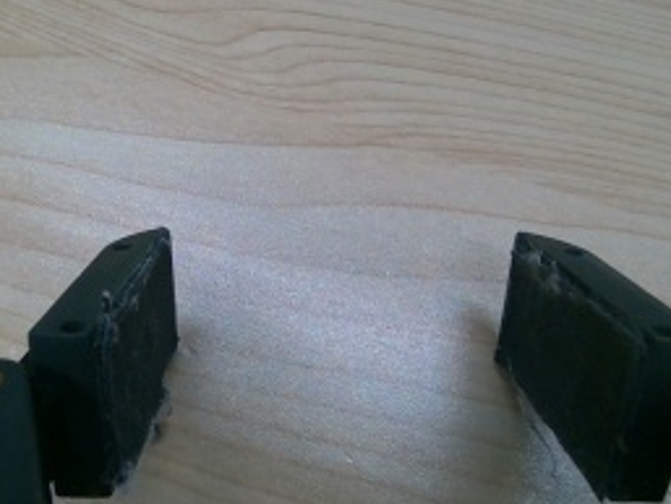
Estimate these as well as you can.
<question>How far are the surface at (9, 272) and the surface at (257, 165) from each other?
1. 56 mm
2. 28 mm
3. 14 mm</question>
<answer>1</answer>
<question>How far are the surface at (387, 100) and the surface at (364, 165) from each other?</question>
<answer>21 mm</answer>
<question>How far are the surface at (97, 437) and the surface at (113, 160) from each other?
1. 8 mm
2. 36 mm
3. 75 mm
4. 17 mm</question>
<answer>3</answer>
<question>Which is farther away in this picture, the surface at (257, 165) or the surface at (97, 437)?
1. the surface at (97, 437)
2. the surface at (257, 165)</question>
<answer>2</answer>
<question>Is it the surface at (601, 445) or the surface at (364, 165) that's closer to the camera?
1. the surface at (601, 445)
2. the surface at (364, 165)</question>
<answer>1</answer>
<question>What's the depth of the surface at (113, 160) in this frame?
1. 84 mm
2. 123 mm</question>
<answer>2</answer>
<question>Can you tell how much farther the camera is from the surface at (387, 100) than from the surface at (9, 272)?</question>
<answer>28 mm</answer>
